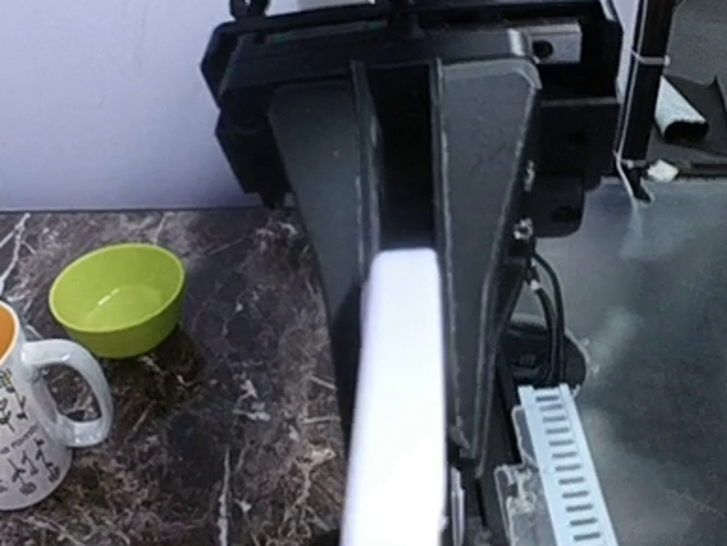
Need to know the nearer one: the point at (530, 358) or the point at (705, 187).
The point at (530, 358).
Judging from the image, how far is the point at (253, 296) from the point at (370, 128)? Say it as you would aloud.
Four hundred forty-seven millimetres.
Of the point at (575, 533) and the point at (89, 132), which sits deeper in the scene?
The point at (89, 132).
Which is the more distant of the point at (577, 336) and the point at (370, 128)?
The point at (577, 336).
